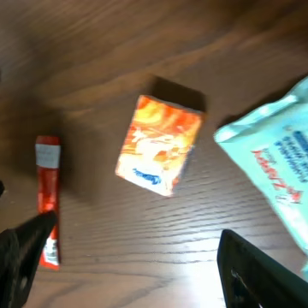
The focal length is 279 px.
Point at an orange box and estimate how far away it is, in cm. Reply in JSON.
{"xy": [158, 143], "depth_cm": 22.3}
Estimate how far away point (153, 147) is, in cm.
22.5
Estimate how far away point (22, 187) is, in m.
0.339
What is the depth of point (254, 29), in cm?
20.9
